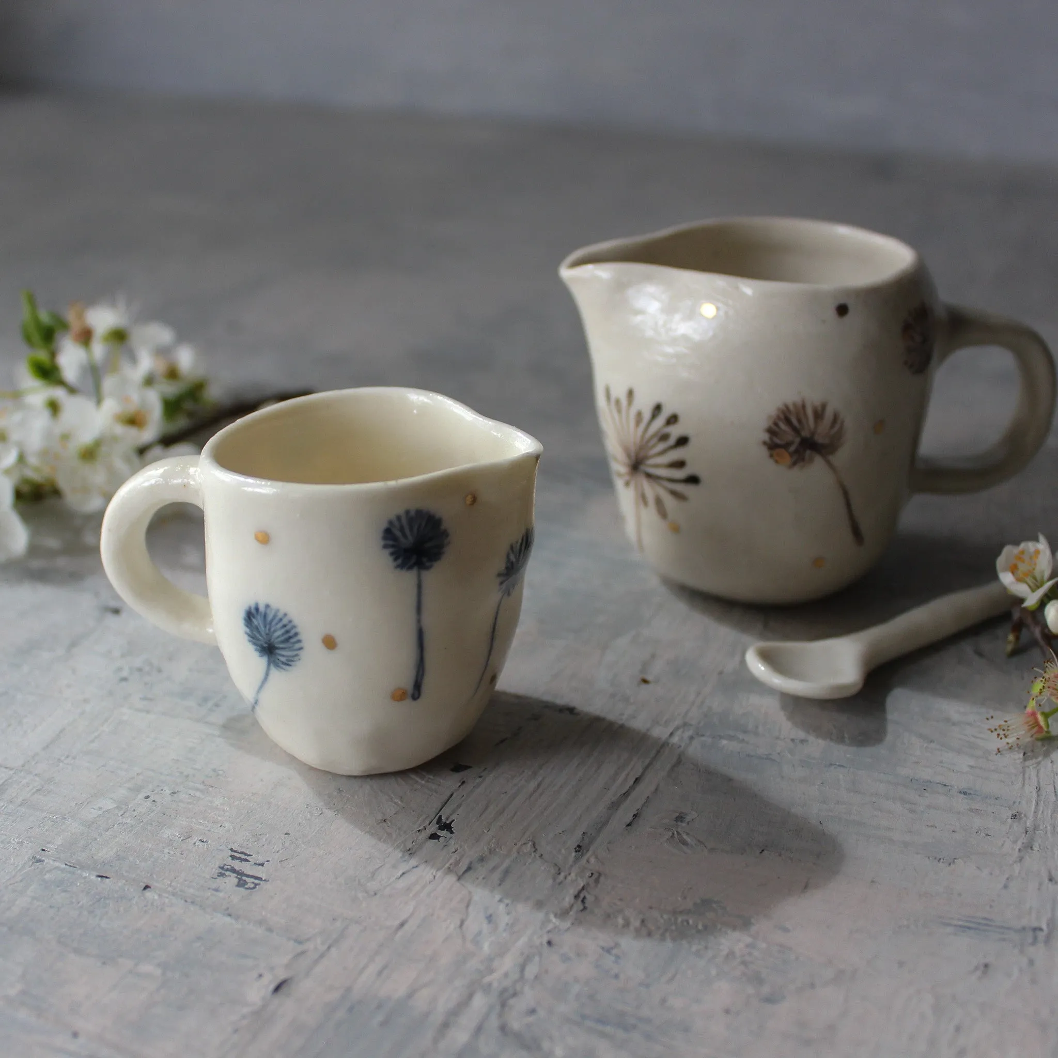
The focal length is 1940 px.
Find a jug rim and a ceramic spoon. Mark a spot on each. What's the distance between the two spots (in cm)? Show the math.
Jug rim: pixel (752, 221), depth ≈ 51.9 cm
Ceramic spoon: pixel (869, 644), depth ≈ 46.1 cm
Offset in the image plane ≈ 11.2 cm
Depth offset = 51.9 − 46.1 = 5.8 cm
Total distance = √(offset in the image plane² + depth offset²) = √(11.2² + 5.8²) = 12.6 cm
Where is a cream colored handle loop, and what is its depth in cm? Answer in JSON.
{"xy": [136, 554], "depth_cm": 42.5}
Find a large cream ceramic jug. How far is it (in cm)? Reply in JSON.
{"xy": [780, 394], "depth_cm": 45.6}
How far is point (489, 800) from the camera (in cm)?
41.7
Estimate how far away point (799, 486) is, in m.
0.465
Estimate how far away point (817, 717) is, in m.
0.447
